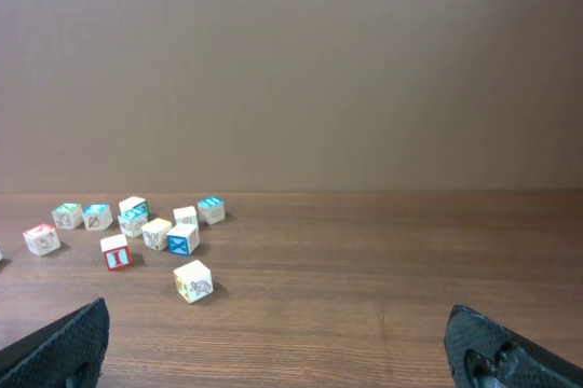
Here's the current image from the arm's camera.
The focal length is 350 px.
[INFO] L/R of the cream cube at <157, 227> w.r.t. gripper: left
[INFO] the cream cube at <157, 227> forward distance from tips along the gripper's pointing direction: 34 centimeters
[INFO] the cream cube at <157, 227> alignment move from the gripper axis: 16 centimeters left / 17 centimeters down
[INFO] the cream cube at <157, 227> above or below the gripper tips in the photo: above
